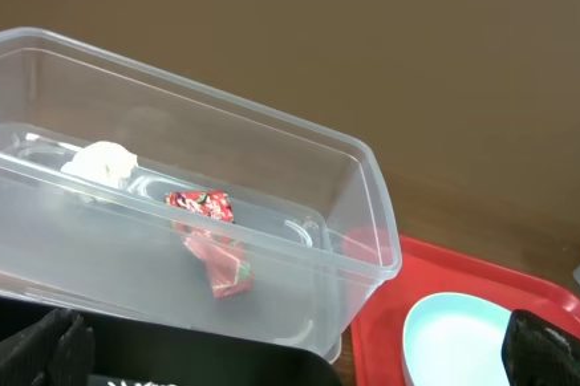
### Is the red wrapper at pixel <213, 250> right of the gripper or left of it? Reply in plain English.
Easy: left.

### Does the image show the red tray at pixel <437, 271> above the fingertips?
Yes.

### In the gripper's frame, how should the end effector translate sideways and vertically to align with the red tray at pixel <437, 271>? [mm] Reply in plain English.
Shift 144 millimeters right and 209 millimeters down.

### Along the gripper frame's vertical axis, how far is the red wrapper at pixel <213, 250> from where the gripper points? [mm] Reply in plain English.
It's 68 millimeters down in the gripper's frame.

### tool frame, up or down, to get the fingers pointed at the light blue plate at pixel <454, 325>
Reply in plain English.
Go down.

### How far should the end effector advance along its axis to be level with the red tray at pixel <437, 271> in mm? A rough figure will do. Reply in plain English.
It's 289 millimeters.

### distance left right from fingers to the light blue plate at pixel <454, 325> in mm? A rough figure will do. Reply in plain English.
Best guess: 138 millimeters right.

